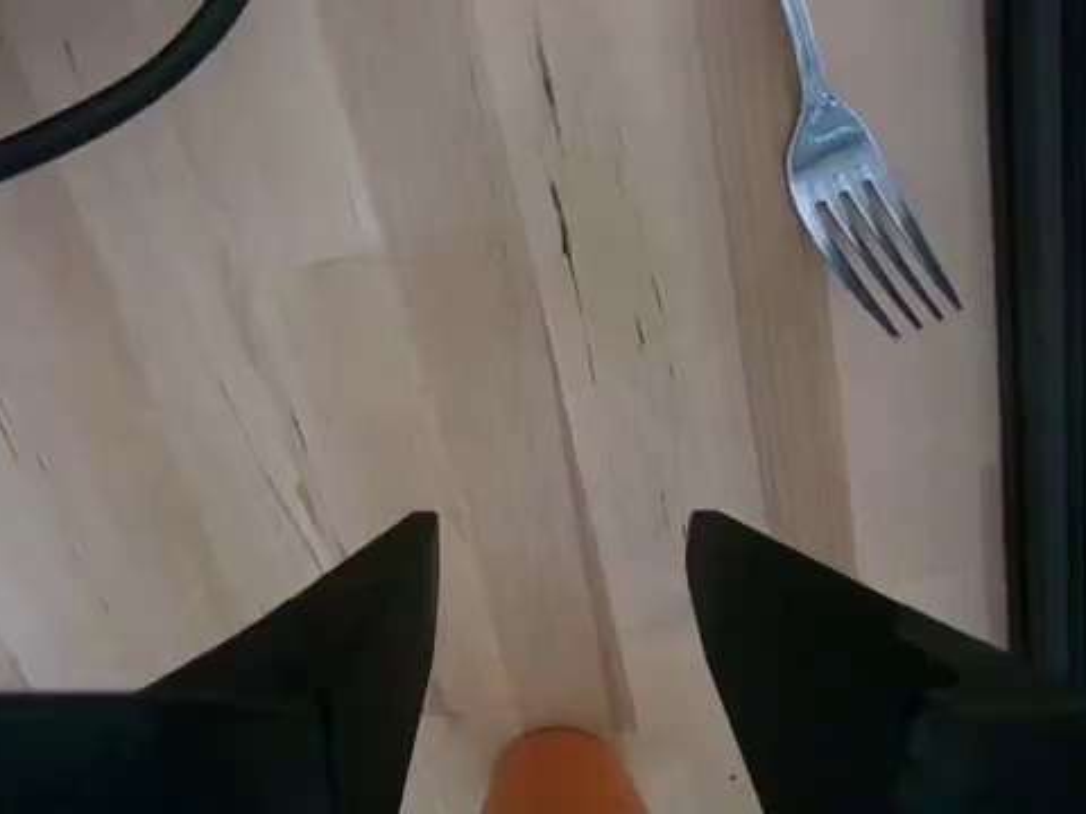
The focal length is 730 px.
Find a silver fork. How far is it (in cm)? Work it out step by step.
Pixel: (858, 209)
Edges: (790, 196), (878, 151)
Apparent size = sqrt((878 - 790)^2 + (196 - 151)^2) = 99 px
Real size ≈ 2.8 cm
Depth = focal length * real size / apparent size = 730 * 2.8 / 99 = 20.6 cm
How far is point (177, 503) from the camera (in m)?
0.252
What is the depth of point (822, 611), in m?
0.072
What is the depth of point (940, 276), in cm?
22.4
